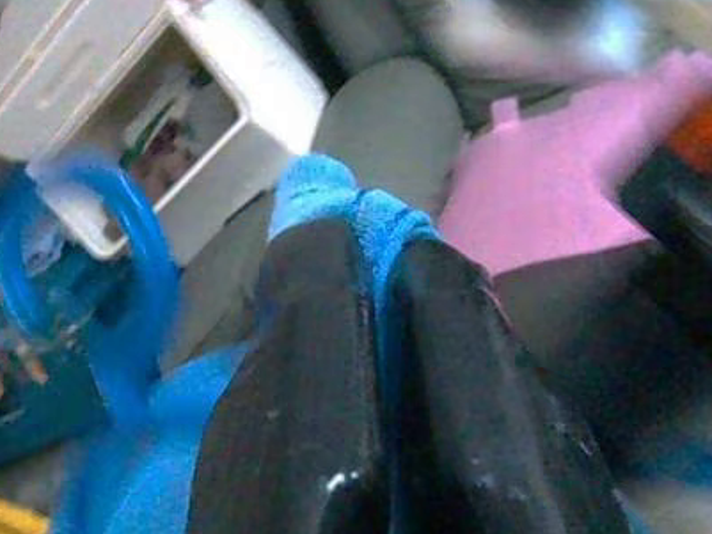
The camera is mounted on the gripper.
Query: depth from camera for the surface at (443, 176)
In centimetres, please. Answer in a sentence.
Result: The z-distance from the camera to the surface at (443, 176) is 102.6 cm.
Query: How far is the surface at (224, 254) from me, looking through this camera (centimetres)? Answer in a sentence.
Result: The estimated depth of the surface at (224, 254) from the camera is 99.9 cm.
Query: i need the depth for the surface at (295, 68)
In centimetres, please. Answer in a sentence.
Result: The depth of the surface at (295, 68) is 123.1 cm.
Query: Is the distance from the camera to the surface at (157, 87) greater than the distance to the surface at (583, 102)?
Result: yep
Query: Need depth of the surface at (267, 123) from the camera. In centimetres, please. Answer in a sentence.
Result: The scene depth at the surface at (267, 123) is 100.3 cm.
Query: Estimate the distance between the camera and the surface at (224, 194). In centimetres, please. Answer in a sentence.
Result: The camera is separated from the surface at (224, 194) by 104.9 cm.
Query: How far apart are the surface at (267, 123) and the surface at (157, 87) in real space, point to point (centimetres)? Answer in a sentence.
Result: The 3D distance between the surface at (267, 123) and the surface at (157, 87) comes to 26.6 cm.
